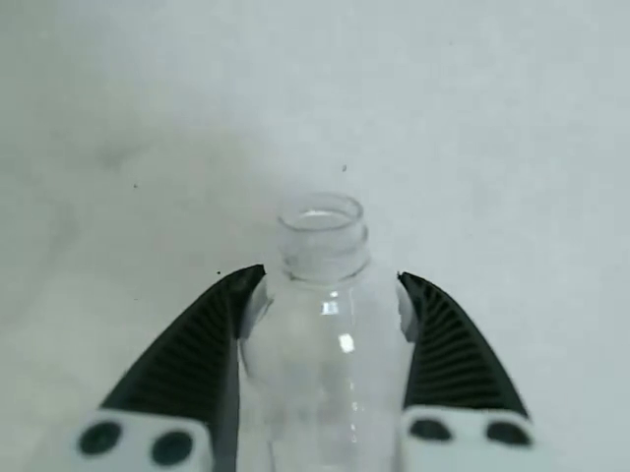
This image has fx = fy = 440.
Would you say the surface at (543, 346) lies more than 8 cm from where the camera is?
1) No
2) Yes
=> 2
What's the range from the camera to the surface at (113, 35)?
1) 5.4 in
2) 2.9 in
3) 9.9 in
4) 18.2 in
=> 1
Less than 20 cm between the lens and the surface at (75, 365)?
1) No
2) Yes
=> 2
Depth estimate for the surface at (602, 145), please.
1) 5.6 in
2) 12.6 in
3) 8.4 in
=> 1
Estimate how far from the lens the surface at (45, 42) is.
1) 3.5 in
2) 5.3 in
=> 2
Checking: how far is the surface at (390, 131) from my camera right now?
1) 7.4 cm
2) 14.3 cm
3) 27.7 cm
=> 2
